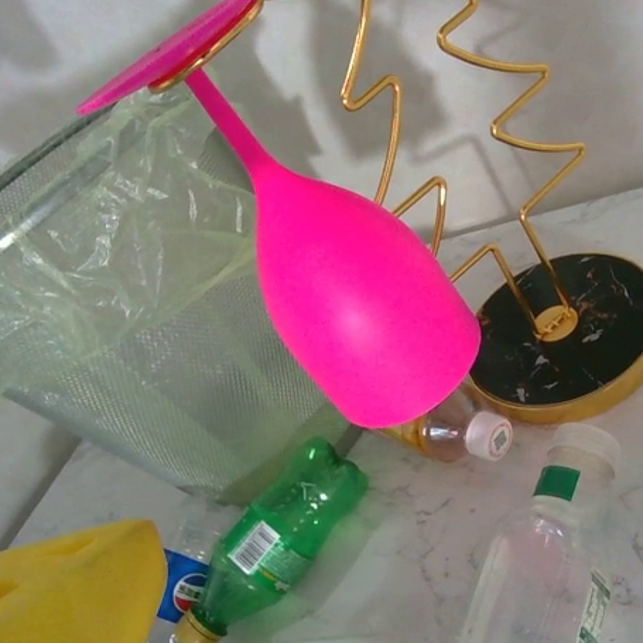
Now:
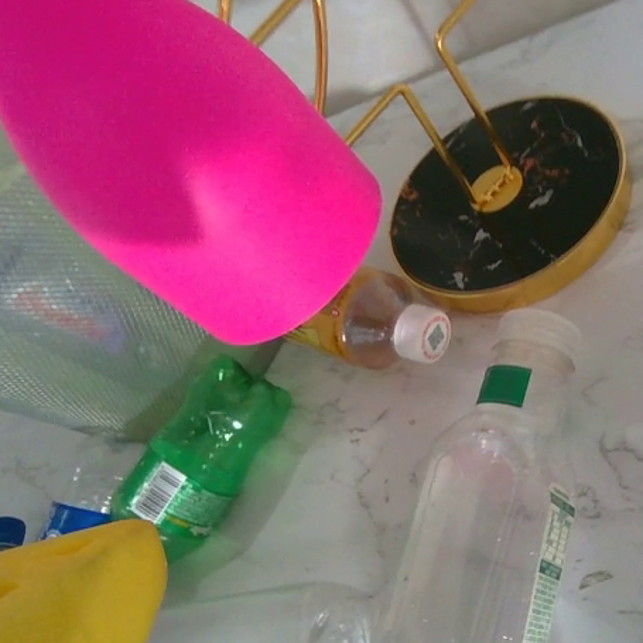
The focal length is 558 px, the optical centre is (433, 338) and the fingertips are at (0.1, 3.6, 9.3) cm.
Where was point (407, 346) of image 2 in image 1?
[476, 445]
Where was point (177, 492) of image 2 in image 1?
[270, 548]
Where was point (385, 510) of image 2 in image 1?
[444, 584]
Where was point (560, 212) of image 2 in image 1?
[607, 347]
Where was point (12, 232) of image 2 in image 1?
[192, 326]
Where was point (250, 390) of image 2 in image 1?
[338, 469]
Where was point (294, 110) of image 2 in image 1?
[430, 270]
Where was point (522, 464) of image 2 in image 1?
[568, 551]
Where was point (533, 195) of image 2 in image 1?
[586, 332]
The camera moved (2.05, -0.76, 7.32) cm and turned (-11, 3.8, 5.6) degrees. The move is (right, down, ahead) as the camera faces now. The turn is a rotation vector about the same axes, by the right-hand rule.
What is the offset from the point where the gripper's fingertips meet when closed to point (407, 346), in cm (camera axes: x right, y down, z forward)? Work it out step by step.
In image 1: (476, 445)
Lens distortion: small
With the camera's turn undone = (476, 445) rotated by (11, -3.8, -5.6) degrees = (443, 334)
Shift in x = 443 - 407 = 36 px
Pixels from centre = 443 - 433 = 10 px
Depth = (focal length × move right - pixels from centre × move ahead) / shift = (558 × 2.05 - 10 × 7.32) / 36 = (1143.9 - 73.2) / 36 = 1070.7 / 36 = 29.7 cm
Right of the camera = (x - centre x) × depth / focal length = (407 - 433) × 29.7 / 558 = -1.4 cm
Down from the camera = (y - centre y) × depth / focal length = (346 - 338) × 29.7 / 558 = 0.4 cm
From the fingertips = (right, down, depth) - fingertips = (-1.4, 0.4, 29.7) - (0.1, 3.6, 9.3) = (-1.5, -3.2, 20.4) cm
Is that point where the fingertips would close? no
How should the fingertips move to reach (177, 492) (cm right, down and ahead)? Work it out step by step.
In image 1: (270, 548)
Lens distortion: small
With the camera's turn undone = (270, 548) rotated by (11, -3.8, -5.6) degrees = (255, 451)
Shift in x = 255 - 177 = 78 px
Pixels from centre = 255 - 433 = -178 px
Depth = (focal length × move right - pixels from centre × move ahead) / shift = (558 × 2.05 - (-178) × 7.32) / 78 = (1143.9 - (-1302.96)) / 78 = 2446.86 / 78 = 31.4 cm
Right of the camera ≈ -14.5 cm
Down from the camera ≈ 8.7 cm
From the fingertips = (right, down, depth) - fingertips = (-14.5, 8.7, 31.4) - (0.1, 3.6, 9.3) = (-14.6, 5.1, 22.1) cm
Is that point where the fingertips would close? no
